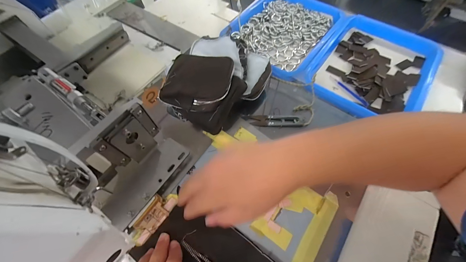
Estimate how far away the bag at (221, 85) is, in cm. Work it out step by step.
Edges: (239, 38), (196, 126)
True size across the line of sight ≈ 19.4 cm
Size in the image = √((239 - 196)² + (126 - 38)²) = 98 px
Focal length ≈ 200 px
Distance = focal length × true size / size in the image = 200 × 19.4 / 98 = 39.6 cm
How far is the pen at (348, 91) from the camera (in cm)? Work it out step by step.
Edges: (333, 78), (368, 106)
True size across the line of sight ≈ 9.7 cm
Size in the image = √((368 - 333)² + (106 - 78)²) = 45 px
Distance = focal length × true size / size in the image = 200 × 9.7 / 45 = 43.1 cm
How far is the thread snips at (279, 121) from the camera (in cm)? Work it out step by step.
Edges: (246, 120), (305, 121)
True size across the line of sight ≈ 11.2 cm
Size in the image = √((305 - 246)² + (121 - 120)²) = 59 px
Distance = focal length × true size / size in the image = 200 × 11.2 / 59 = 38.0 cm
